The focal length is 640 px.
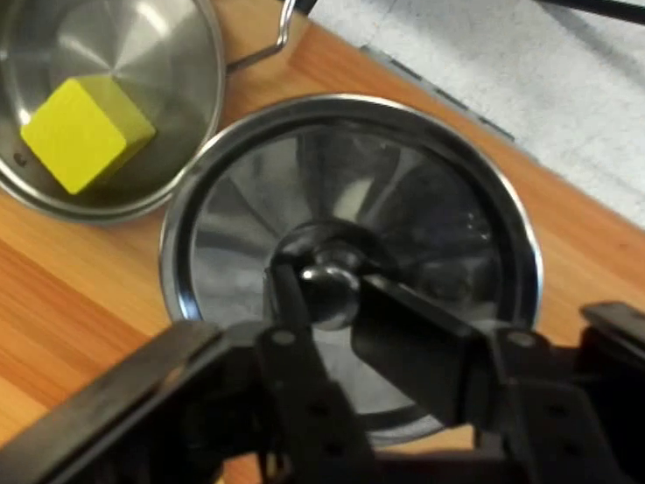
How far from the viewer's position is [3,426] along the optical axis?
0.28 metres

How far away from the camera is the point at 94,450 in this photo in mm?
87

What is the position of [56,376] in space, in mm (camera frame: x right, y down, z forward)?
(-119, 61, 275)

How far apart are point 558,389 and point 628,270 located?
15.4cm

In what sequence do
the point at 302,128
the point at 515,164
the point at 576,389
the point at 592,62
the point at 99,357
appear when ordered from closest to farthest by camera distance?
the point at 576,389, the point at 302,128, the point at 515,164, the point at 99,357, the point at 592,62

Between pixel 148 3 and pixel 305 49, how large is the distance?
0.190 ft

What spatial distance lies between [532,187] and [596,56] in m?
0.60

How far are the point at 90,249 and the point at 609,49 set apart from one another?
2.225 ft

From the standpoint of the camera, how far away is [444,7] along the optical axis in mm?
752

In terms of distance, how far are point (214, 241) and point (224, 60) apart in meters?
0.07

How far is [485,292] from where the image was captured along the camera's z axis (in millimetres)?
182

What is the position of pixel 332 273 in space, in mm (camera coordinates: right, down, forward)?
(2, 8, 168)

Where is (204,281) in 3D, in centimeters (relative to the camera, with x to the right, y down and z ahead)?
(-3.5, 1.2, 18.8)

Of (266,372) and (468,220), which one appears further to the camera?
(468,220)

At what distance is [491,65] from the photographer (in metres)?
0.77

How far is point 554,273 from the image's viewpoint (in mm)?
243

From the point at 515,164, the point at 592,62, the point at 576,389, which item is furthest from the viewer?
the point at 592,62

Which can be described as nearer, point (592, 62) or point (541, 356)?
point (541, 356)

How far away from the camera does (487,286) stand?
0.597 ft

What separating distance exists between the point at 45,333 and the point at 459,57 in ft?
2.05

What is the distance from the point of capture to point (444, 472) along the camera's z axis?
9.3cm

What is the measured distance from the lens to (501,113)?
2.577 ft
